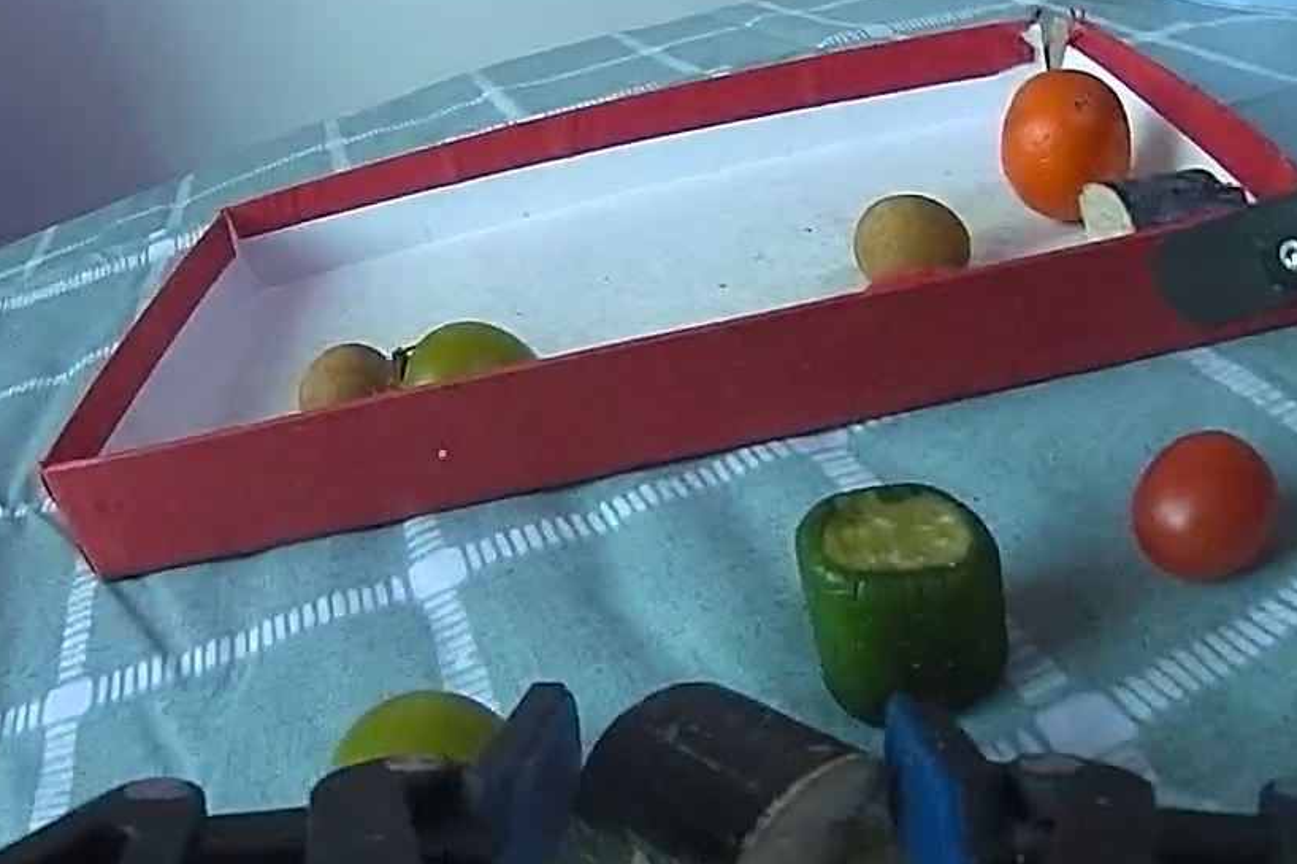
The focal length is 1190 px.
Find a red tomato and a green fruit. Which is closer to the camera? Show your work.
Red tomato: pixel (1207, 498), depth ≈ 19.5 cm
Green fruit: pixel (457, 347), depth ≈ 26.7 cm
Depths: 19.5 < 26.7
Answer: red tomato
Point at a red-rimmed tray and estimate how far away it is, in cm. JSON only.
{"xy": [660, 240], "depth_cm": 37.7}
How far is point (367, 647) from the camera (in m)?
0.23
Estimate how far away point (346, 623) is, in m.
0.24
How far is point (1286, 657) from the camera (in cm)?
17.9
